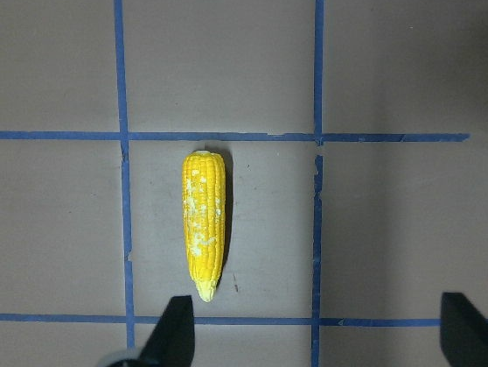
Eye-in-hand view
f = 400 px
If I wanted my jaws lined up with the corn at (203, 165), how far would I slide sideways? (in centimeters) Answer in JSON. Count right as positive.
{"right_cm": -10.3}
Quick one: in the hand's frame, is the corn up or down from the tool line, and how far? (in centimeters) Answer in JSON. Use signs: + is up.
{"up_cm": 1.7}
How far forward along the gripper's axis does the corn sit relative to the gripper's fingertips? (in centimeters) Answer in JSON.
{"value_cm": 30.4}
